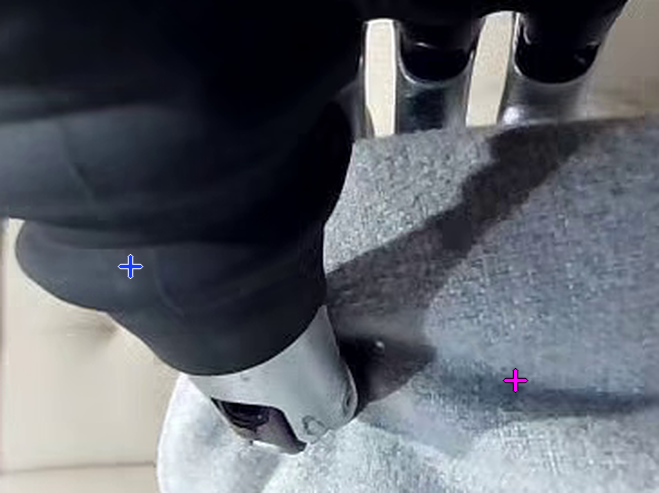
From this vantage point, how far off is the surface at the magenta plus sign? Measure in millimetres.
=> Roughly 90 mm.
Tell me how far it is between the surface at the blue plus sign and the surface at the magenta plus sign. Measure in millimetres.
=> Roughly 64 mm.
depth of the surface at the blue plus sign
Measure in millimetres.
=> Roughly 64 mm.
